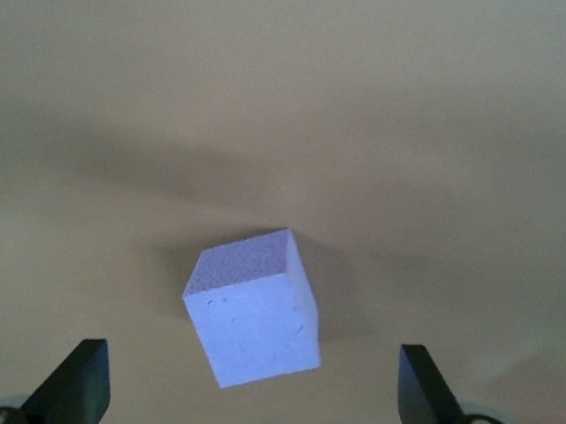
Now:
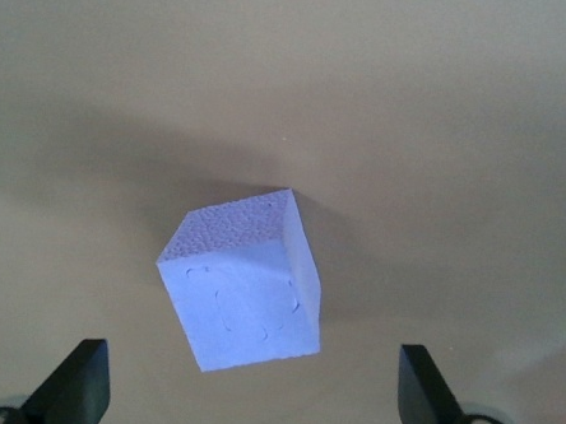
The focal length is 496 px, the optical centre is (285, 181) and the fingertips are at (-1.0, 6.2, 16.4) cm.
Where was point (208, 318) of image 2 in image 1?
[226, 342]
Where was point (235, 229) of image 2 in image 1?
[246, 266]
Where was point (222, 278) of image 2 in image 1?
[238, 307]
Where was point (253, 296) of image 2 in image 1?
[263, 321]
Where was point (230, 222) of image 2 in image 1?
[240, 259]
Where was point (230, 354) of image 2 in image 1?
[245, 372]
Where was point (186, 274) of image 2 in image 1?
[207, 305]
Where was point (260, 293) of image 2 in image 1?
[269, 319]
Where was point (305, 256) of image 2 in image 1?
[304, 286]
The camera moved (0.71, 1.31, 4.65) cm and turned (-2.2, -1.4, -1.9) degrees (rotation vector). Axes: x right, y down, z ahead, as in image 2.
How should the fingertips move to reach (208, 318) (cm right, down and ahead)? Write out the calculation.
Match in image 1: (226, 342)
Lens distortion: small
Without the rotation = (226, 342) rotated by (2.2, 1.4, 1.9) degrees = (234, 319)
Disparity in x = 234 − 208 = 26 px
Pixels from centre = 234 − 285 = -51 px
Depth = (focal length × move right − pixels from centre × move ahead) / disparity = (496 × 0.71 − (-51) × 4.65) / 26 = (352.16 − (-237.15)) / 26 = 589.31 / 26 = 22.7 cm
Right of the camera = (x − centre x) × depth / focal length = (208 − 285) × 22.7 / 496 = -3.5 cm
Down from the camera = (y − centre y) × depth / focal length = (318 − 181) × 22.7 / 496 = 6.3 cm
From the fingertips = (right, down, depth) − fingertips = (-3.5, 6.3, 22.7) − (-1.0, 6.2, 16.4) = (-2.5, 0.1, 6.3) cm
If I closed now, would that point be between the fingertips? no
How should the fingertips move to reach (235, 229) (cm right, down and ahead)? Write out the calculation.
Match in image 1: (246, 266)
Lens distortion: small
Without the rotation = (246, 266) rotated by (2.2, 1.4, 1.9) degrees = (256, 245)
Disparity in x = 256 − 235 = 21 px
Pixels from centre = 256 − 285 = -29 px
Depth = (focal length × move right − pixels from centre × move ahead) / disparity = (496 × 0.71 − (-29) × 4.65) / 21 = (352.16 − (-134.85)) / 21 = 487.01 / 21 = 23.2 cm
Right of the camera = (x − centre x) × depth / focal length = (235 − 285) × 23.2 / 496 = -2.3 cm
Down from the camera = (y − centre y) × depth / focal length = (229 − 181) × 23.2 / 496 = 2.2 cm
From the fingertips = (right, down, depth) − fingertips = (-2.3, 2.2, 23.2) − (-1.0, 6.2, 16.4) = (-1.3, -4.0, 6.8) cm
If I closed now, would that point be between the fingertips? no
